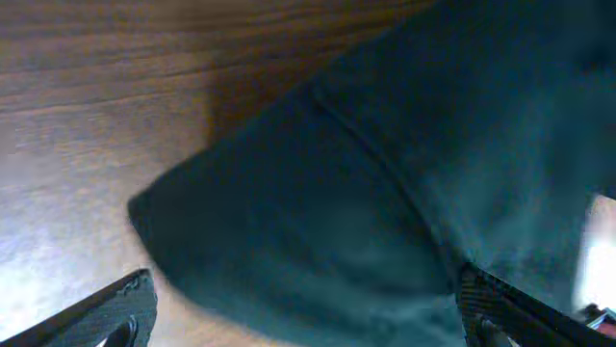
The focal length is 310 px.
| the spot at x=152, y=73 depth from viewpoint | 11.3 cm |
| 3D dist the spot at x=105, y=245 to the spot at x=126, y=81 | 7.2 cm |
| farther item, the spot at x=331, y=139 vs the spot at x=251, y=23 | the spot at x=331, y=139 |
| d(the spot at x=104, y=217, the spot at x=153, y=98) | 5.5 cm |
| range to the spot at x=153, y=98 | 11.7 cm |
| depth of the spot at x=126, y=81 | 11.1 cm |
